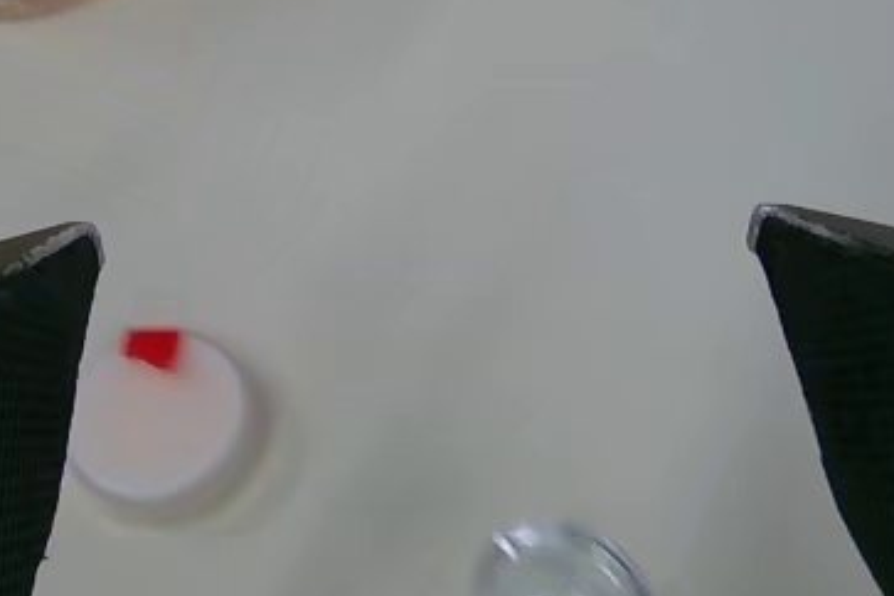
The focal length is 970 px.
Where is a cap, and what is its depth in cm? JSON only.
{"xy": [156, 424], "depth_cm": 18.4}
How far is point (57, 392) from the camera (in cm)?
8.8
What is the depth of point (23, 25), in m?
0.281
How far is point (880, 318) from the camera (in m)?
0.080
